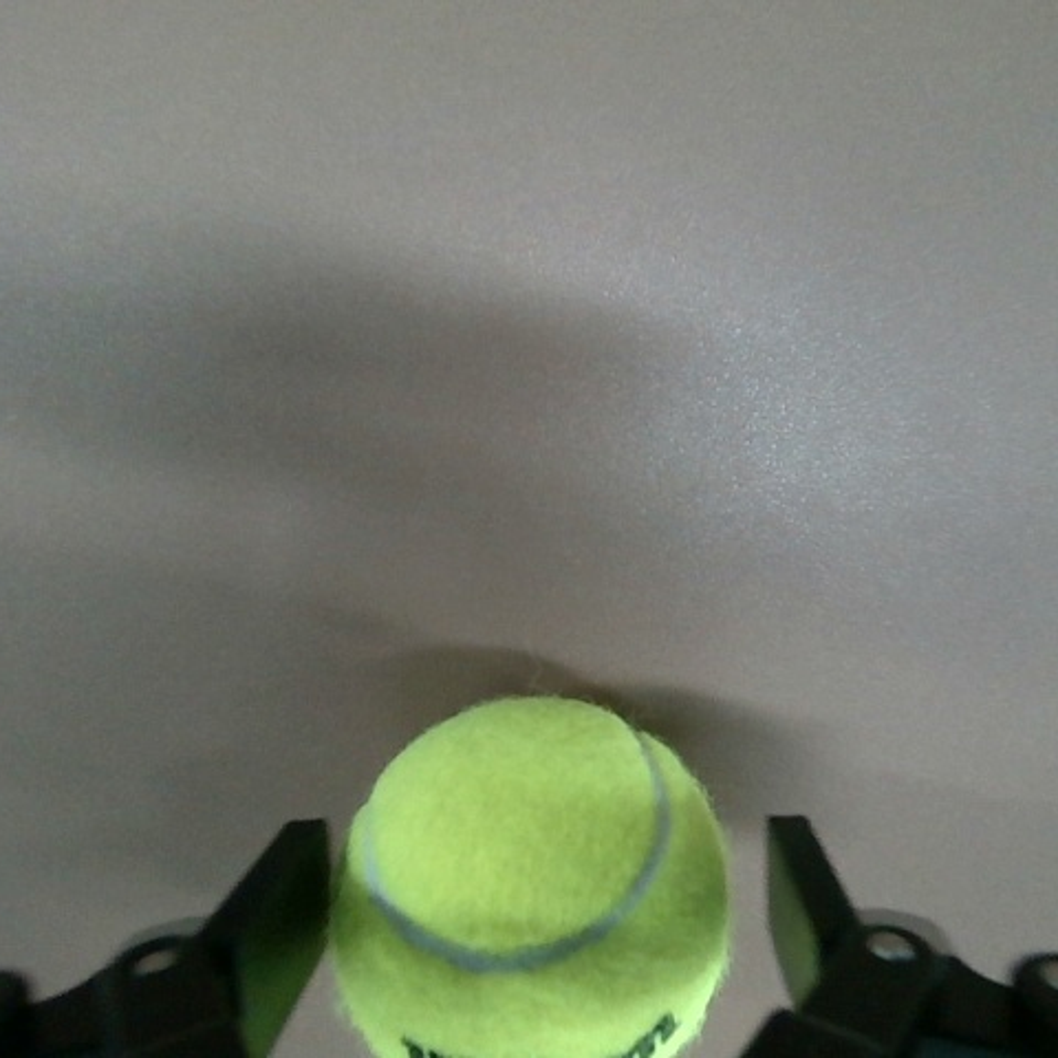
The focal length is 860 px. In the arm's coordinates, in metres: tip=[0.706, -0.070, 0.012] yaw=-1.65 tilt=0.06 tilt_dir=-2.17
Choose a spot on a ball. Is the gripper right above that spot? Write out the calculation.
Ball: at (536, 929)
Where the gripper would land: (548, 843)
Error right in the picture ≈ -0.001 m
Error up in the picture ≈ 0.012 m (measured in the arm's xy plane; from this camera angle, the point appears below the landing spot)
Picture right, in the arm's axes = (cos(yaw), sin(yaw)) = (cos(-1.65), sin(-1.65)) = (-0.079, -0.997)
Picture up, in the arm's axes = (-sin(yaw), cos(yaw)) = (0.997, -0.079)
Move = error right × picture right + error up × picture up = -0.001 × (-0.079, -0.997) + 0.012 × (0.997, -0.079) = (0.012, 0.000) m
New position = tip + move = (0.706, -0.070) + (0.012, 0.000) = (0.718, -0.070) m
Length of the move = √(0.012² + 0.000²) = 0.012 m
Lined up (within 0.02 m)? 0.012 < 0.02, so yes
